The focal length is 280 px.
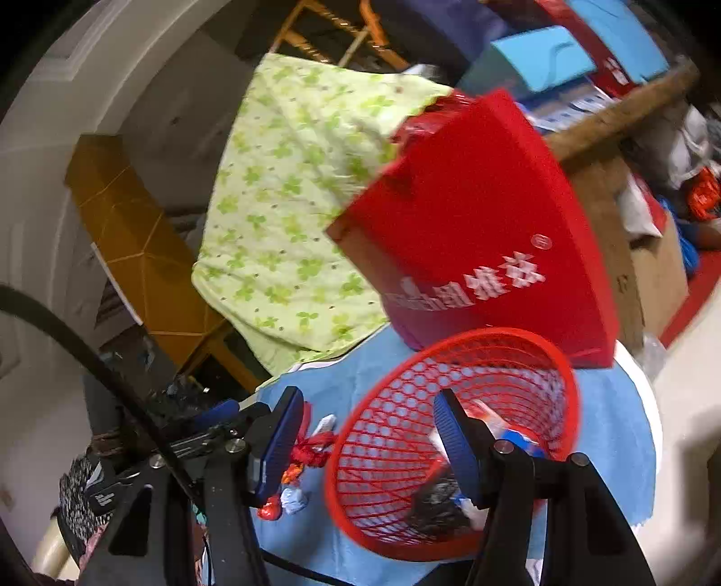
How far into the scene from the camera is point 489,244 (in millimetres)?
219

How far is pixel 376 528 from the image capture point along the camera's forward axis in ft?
0.65

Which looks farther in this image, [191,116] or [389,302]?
[191,116]

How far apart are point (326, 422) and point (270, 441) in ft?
1.88

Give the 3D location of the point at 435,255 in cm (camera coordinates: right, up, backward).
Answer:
(6.9, 6.0, -25.8)

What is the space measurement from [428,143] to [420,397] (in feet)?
0.90

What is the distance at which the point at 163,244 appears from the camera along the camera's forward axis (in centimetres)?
123.9

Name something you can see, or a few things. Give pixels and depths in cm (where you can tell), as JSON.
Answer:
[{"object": "red mesh plastic basket", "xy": [398, 450]}, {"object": "red wrappers", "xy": [311, 446], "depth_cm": 52.0}]

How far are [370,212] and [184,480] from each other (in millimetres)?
254

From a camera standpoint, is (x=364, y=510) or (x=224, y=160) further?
(x=224, y=160)

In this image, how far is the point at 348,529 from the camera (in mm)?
182

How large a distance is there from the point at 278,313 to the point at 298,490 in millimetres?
896

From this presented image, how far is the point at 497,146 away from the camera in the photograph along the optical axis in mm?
157

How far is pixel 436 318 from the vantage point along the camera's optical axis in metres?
0.34

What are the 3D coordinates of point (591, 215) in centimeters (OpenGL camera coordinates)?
(38.9, 17.6, -33.0)

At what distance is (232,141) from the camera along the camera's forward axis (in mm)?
1066

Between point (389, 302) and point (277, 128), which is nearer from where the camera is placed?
point (389, 302)

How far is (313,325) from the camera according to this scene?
116.1 centimetres
